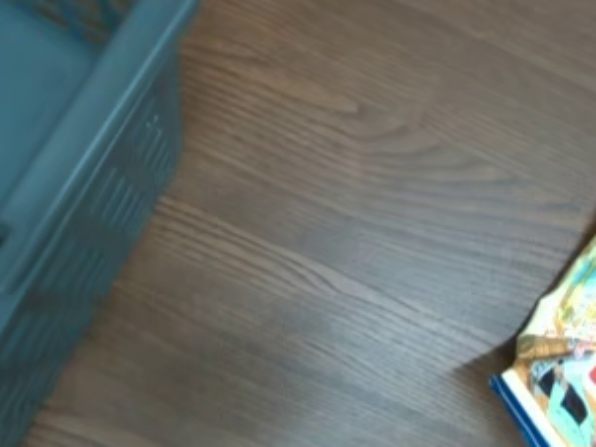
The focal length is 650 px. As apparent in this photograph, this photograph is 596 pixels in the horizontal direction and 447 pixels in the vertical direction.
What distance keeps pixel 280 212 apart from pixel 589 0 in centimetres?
29.9

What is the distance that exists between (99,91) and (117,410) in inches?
12.16

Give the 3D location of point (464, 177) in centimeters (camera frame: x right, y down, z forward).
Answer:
(12.6, -3.5, 48.1)

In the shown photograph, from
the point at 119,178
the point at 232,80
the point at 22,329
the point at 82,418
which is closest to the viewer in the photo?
the point at 22,329

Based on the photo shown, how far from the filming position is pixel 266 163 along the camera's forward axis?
0.477 meters

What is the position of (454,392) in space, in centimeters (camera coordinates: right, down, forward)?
(11.4, 12.4, 45.5)

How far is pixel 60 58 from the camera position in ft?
1.497

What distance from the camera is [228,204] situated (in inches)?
18.56

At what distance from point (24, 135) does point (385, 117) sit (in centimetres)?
25.1

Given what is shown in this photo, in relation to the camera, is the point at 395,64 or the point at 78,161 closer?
the point at 78,161

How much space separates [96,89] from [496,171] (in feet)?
1.164

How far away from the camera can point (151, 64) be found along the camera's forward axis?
200 millimetres

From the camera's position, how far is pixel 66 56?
17.97 inches

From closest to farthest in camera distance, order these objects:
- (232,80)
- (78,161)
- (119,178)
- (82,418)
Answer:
(78,161) < (119,178) < (82,418) < (232,80)

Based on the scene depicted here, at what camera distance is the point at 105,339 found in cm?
45.4

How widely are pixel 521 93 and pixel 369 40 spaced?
0.124 meters

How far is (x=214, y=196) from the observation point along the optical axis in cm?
47.2

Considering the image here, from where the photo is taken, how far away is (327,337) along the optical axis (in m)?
0.459

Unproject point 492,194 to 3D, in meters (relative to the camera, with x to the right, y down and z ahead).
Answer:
(0.147, -0.021, 0.480)

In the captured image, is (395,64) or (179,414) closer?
(179,414)

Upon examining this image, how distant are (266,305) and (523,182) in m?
0.215

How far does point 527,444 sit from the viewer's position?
1.477 ft

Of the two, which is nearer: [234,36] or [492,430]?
[492,430]
